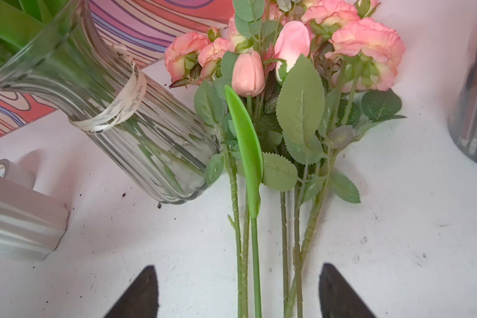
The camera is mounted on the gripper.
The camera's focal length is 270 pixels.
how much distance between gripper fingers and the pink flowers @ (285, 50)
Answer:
About 230 millimeters from the pink flowers @ (285, 50).
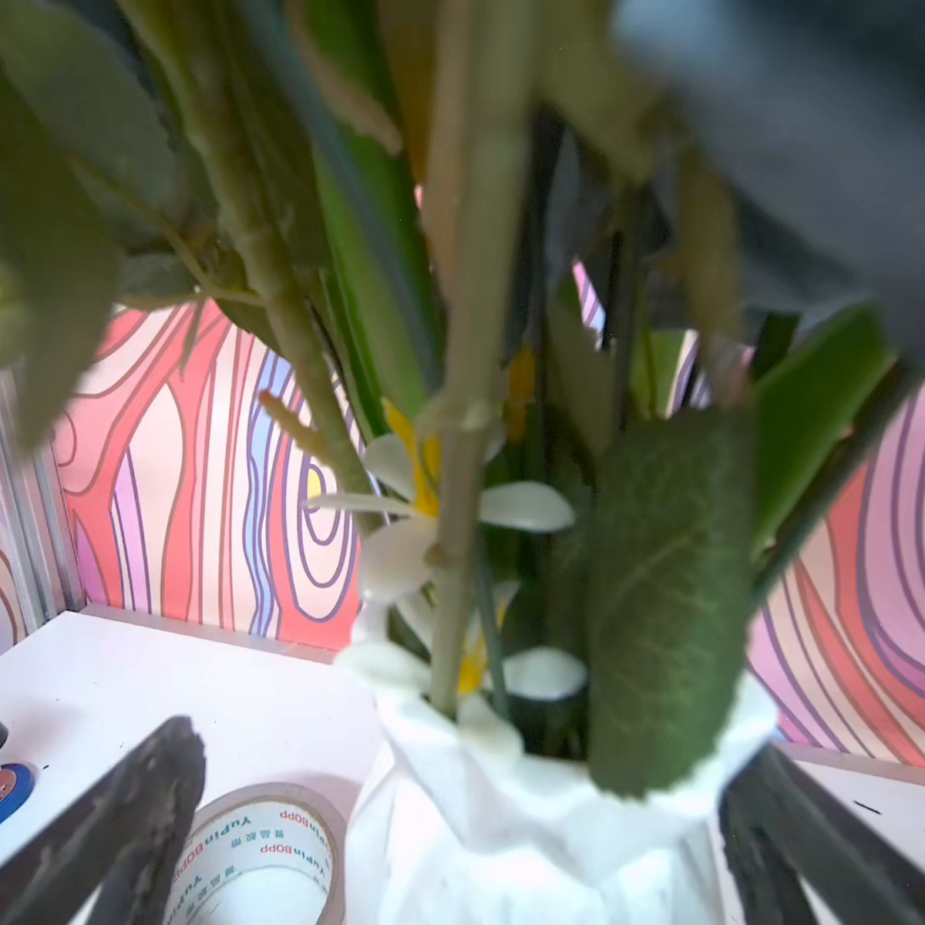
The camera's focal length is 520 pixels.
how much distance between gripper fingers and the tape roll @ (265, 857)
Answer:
About 260 millimeters from the tape roll @ (265, 857).
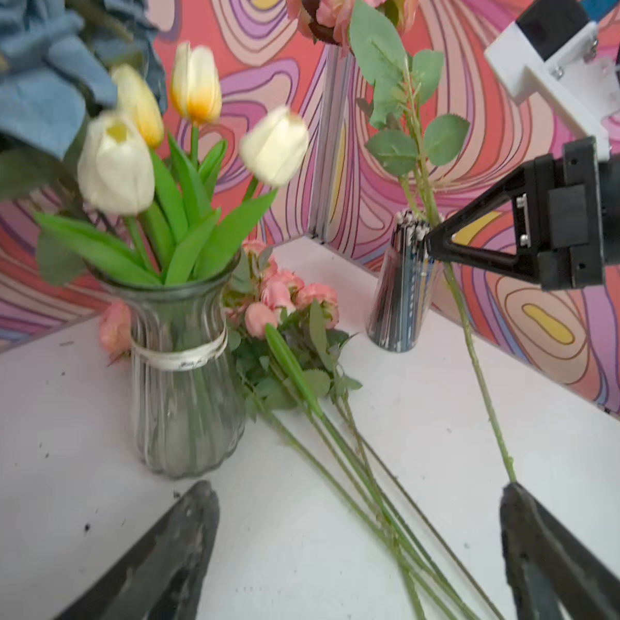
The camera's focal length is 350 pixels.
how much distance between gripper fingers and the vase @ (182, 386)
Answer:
About 238 millimeters from the vase @ (182, 386).
